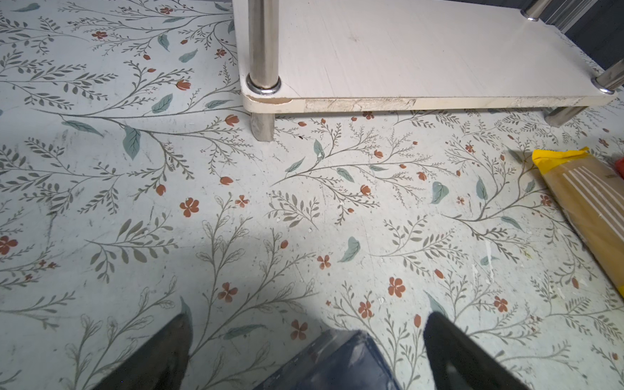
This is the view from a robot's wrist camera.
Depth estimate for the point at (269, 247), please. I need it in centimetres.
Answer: Its depth is about 21.2 cm.
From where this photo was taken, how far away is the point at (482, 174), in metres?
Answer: Close to 0.304 m.
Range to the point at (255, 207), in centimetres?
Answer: About 22.6 cm.
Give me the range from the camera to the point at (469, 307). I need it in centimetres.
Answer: Its depth is about 22.3 cm.
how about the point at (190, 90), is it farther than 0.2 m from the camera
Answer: Yes.
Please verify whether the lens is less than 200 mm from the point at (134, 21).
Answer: No.
